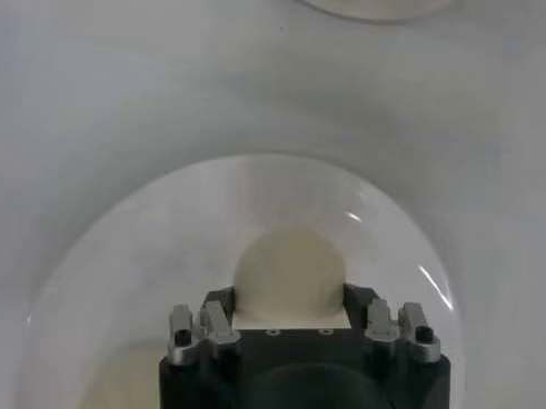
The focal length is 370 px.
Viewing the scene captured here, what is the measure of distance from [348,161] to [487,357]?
0.214m

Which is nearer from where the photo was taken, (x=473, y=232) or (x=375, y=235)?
(x=375, y=235)

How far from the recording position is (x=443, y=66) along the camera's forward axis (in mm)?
306

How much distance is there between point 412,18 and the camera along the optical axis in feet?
0.983

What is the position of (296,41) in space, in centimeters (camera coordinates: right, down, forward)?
(1.8, -12.3, 27.9)

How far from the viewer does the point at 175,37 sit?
10.22 inches

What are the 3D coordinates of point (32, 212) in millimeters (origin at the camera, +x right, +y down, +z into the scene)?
(-157, 6, 239)

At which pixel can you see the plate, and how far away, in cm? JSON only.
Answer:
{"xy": [115, 267], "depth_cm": 23.6}

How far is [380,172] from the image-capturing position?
0.293 meters

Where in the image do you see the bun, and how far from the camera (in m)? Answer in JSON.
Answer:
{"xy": [288, 272], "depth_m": 0.222}

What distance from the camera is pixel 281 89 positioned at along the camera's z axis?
0.276 meters

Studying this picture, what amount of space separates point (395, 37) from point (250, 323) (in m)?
0.248

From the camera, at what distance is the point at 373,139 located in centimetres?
29.2

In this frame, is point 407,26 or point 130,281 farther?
point 407,26

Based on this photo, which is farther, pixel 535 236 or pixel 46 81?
pixel 535 236

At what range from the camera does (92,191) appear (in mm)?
247

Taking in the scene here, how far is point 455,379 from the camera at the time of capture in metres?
0.290

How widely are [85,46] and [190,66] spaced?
0.230 feet

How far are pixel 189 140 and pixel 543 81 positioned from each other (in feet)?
1.038
